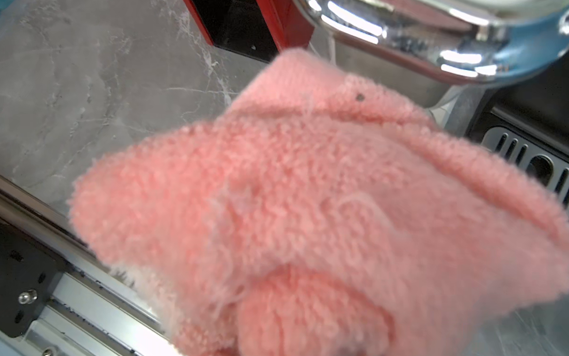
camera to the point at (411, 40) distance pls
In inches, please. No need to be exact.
3 inches
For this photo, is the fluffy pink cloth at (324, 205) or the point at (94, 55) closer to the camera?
the fluffy pink cloth at (324, 205)
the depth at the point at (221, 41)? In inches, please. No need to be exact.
14 inches
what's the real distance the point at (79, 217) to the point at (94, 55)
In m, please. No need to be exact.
0.36 meters
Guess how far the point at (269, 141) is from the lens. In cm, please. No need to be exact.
7 centimeters
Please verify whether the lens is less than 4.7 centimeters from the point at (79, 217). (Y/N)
N
